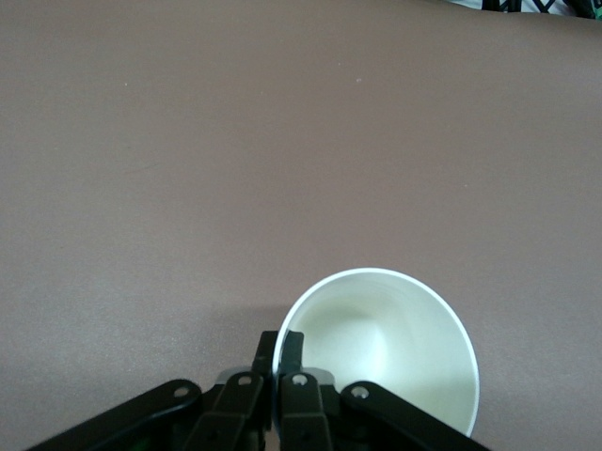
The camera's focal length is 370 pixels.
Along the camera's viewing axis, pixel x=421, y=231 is 24.8 centimeters out.
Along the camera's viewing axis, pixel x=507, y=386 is 21.6 centimeters out.
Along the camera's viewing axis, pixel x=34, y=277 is 21.1 centimeters out.
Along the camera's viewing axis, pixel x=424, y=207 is 25.5 centimeters out.
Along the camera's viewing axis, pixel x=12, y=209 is 22.5 centimeters out.
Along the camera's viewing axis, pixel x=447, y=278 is 23.7 centimeters out.
